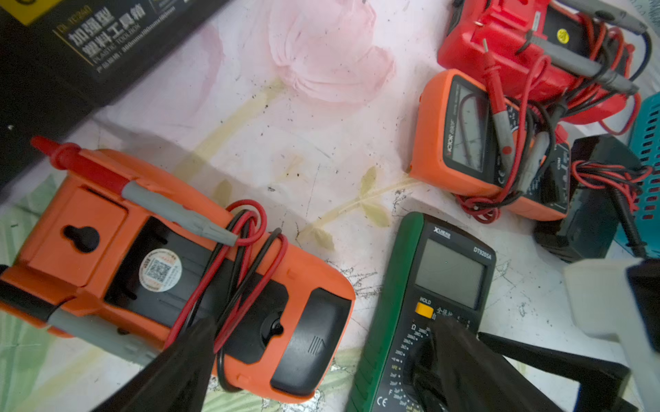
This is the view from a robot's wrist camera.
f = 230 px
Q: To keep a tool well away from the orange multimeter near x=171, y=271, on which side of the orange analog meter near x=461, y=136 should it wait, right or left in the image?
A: right
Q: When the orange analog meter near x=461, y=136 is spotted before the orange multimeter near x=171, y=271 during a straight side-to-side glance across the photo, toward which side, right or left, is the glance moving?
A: left
